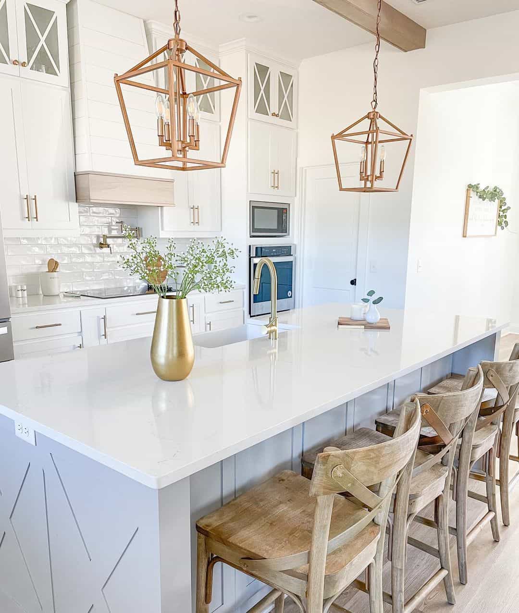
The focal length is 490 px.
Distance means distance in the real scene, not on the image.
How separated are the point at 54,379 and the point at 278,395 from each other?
0.77 m

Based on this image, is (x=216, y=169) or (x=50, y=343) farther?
(x=216, y=169)

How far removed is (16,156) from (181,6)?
1596 millimetres

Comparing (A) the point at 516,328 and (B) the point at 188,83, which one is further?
(A) the point at 516,328

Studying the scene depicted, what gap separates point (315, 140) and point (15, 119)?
274 cm

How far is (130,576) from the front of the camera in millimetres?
1238

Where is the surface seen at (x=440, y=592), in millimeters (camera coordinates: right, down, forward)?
(743, 1170, 2023)

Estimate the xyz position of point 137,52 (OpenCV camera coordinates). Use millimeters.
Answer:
(-937, -1953, 3799)

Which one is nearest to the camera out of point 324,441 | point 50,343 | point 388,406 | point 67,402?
point 67,402

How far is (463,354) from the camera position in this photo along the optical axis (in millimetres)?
3121

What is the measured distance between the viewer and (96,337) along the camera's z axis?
3.55 meters

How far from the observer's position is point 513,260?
23.4 feet

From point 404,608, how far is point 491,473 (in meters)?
0.85

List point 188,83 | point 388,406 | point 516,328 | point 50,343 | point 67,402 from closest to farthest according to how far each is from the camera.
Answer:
point 67,402 → point 388,406 → point 50,343 → point 188,83 → point 516,328

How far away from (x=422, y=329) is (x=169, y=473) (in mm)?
1919

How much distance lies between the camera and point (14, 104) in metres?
3.22

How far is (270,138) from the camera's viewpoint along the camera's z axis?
4.73m

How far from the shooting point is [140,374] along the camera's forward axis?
175 centimetres

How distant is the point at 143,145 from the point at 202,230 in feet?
3.12

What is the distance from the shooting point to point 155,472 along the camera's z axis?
106 centimetres

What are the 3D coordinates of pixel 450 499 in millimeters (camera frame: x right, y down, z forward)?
(997, 1009, 2578)

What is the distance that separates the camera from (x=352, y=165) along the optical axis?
4598 millimetres

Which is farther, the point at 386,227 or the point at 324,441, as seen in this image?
the point at 386,227
